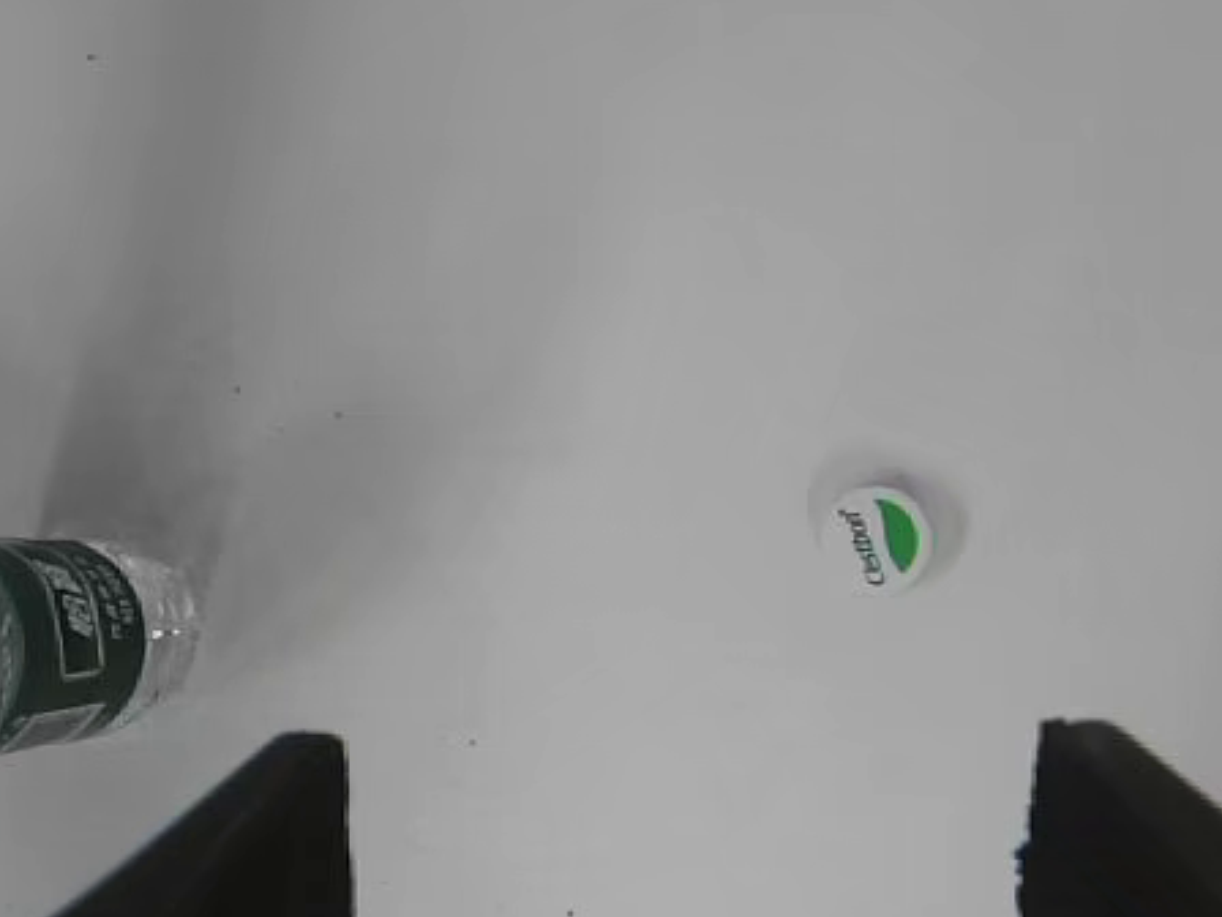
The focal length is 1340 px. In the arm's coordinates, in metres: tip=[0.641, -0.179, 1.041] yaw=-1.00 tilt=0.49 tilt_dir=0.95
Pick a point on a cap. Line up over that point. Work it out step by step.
Cap: at (882, 533)
Spot straight below the gripper: (856, 655)
Gap right in the picture ~ 0.008 m
Gap up in the picture ~ 0.035 m
Picture right, in the arm's axes = (cos(yaw), sin(yaw)) = (cos(-1.00), sin(-1.00)) = (0.540, -0.841)
Picture up, in the arm's axes = (-sin(yaw), cos(yaw)) = (0.841, 0.540)
Move = gap right * picture right + gap up * picture up = 0.008 * (0.540, -0.841) + 0.035 * (0.841, 0.540) = (0.034, 0.012) m
Target = tip + move = (0.641, -0.179) + (0.034, 0.012) = (0.675, -0.167) m
Length of the move = sqrt(0.034**2 + 0.012**2) = 0.036 m
Already lined up (within 0.02 m)? 0.036 >= 0.02, so no
